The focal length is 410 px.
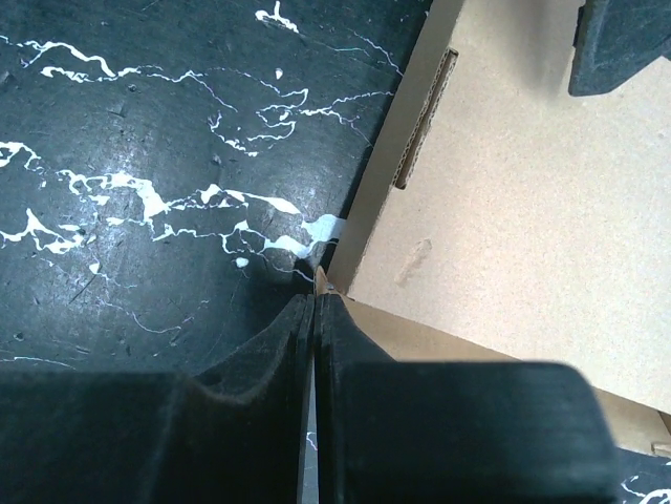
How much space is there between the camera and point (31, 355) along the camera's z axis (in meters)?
0.145

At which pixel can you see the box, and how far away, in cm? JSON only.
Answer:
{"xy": [524, 210], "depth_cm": 15.0}

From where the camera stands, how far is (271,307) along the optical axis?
16.4cm

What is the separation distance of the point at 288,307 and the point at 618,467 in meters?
0.103

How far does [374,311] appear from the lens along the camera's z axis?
0.153 meters

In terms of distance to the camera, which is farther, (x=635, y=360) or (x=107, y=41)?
(x=635, y=360)

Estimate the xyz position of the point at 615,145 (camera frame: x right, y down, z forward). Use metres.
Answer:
(0.107, -0.042, 0.156)

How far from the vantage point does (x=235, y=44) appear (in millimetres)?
148

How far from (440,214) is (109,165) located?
0.117 meters

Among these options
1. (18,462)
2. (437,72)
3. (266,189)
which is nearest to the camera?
(18,462)

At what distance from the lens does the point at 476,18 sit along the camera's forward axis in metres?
0.138

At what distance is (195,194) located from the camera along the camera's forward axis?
15.2 centimetres

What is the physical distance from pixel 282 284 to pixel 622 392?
0.151 meters

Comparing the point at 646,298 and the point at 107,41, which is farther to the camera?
the point at 646,298

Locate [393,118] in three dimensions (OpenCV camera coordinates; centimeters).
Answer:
(2.2, -5.2, 15.7)

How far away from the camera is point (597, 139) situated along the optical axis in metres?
0.154

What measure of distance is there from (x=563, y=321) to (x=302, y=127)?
0.415ft

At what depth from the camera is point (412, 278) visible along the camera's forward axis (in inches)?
5.63
